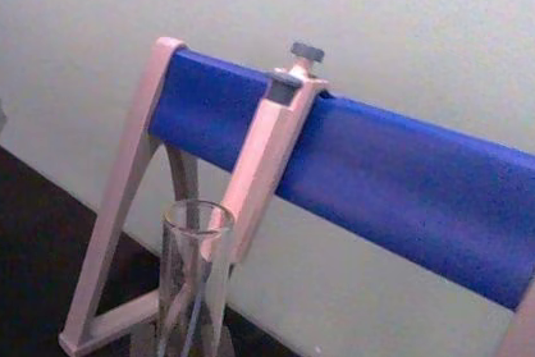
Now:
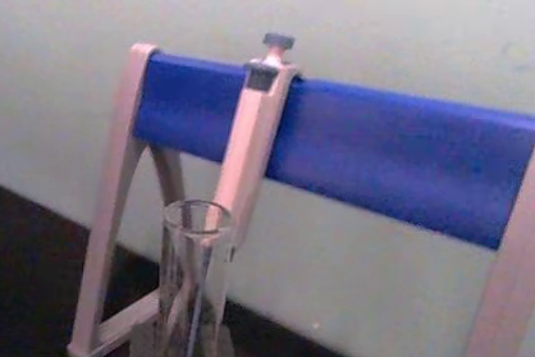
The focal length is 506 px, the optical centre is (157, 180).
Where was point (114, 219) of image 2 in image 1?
[120, 212]
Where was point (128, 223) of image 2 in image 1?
[136, 217]
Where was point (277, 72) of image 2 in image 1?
[300, 85]
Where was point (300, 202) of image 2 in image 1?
[315, 222]
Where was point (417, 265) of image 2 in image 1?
[431, 305]
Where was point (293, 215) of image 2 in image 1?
[307, 234]
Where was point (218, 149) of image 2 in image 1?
[230, 155]
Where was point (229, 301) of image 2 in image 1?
[230, 308]
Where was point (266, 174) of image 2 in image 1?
[278, 191]
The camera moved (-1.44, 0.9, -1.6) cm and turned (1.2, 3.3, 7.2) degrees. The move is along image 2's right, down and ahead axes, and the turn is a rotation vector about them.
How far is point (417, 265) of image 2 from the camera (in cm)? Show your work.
Same point in image 1: (431, 305)
Lens distortion: small
With the camera's turn undone = (431, 305) rotated by (-1.2, -3.3, -7.2) degrees = (409, 280)
Shift in y = 280 - 265 = 15 px
Pixels from centre = 280 - 180 = 100 px
Depth = (focal length × move down - pixels from centre × move ahead) / shift = (506 × 0.9 - 100 × (-1.6)) / 15 = (455.4 - (-160)) / 15 = 615.4 / 15 = 41.0 cm
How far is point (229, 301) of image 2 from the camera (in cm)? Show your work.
Same point in image 1: (230, 308)
Lens distortion: small
With the camera's turn undone = (230, 308) rotated by (-1.2, -3.3, -7.2) degrees = (217, 310)
Shift in x = 217 - 229 = -12 px
Pixels from centre = 217 - 157 = 60 px
Depth = (focal length × move right - pixels from centre × move ahead) / shift = (506 × (-1.44) - 60 × (-1.6)) / (-12) = (-728.64 - (-96)) / (-12) = -632.64 / (-12) = 52.7 cm
